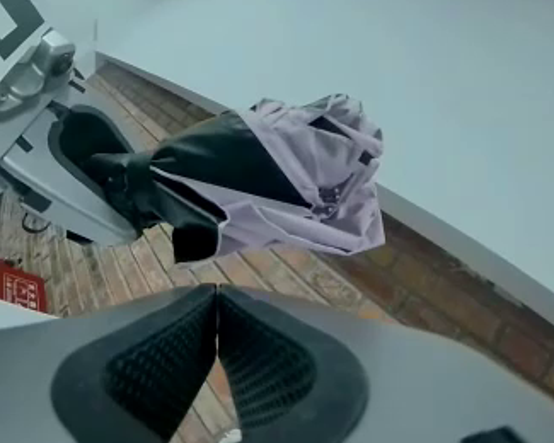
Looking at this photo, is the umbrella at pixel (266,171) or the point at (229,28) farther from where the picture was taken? the point at (229,28)
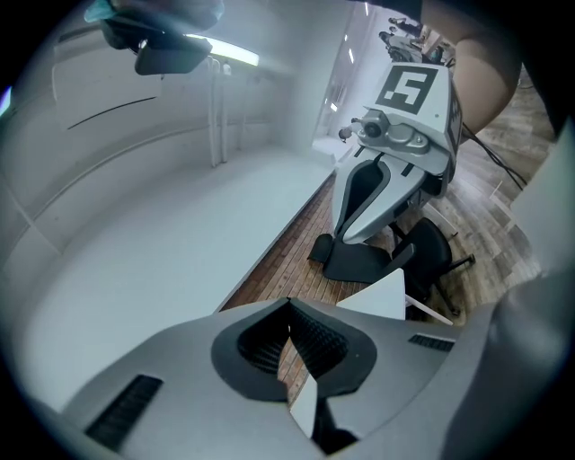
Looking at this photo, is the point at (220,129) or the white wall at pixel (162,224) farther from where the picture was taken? the point at (220,129)
